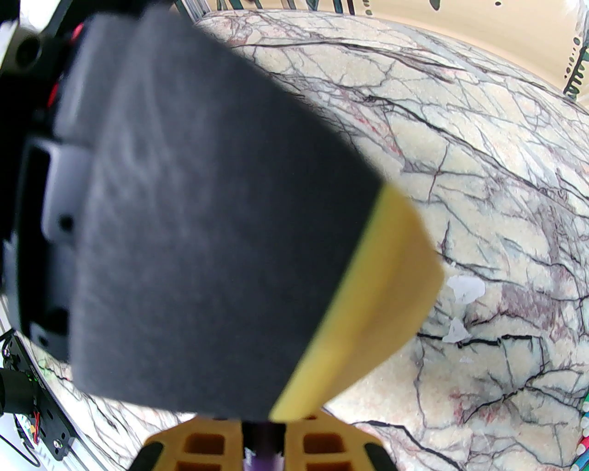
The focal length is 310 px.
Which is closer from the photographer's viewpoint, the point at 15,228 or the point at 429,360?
the point at 15,228

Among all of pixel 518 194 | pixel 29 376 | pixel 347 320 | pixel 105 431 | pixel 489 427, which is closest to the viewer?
pixel 347 320

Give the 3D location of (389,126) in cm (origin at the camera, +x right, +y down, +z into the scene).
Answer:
(12.8, -11.6, 28.5)

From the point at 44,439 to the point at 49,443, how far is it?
11 millimetres

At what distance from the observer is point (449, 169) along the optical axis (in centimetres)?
24.9

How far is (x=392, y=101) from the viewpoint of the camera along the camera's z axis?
297 millimetres

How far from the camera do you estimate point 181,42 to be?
0.026m

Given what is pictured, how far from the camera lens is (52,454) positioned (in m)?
0.229

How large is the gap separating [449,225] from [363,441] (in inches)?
8.83

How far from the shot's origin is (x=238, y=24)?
0.463 meters

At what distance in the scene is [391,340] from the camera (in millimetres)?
42

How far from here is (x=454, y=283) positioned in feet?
0.694

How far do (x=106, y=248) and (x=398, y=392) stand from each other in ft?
0.756

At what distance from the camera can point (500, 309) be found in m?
0.189

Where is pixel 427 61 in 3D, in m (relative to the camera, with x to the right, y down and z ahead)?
(0.214, -0.233, 0.310)

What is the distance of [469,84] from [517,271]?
0.239m

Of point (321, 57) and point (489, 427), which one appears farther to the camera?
point (321, 57)
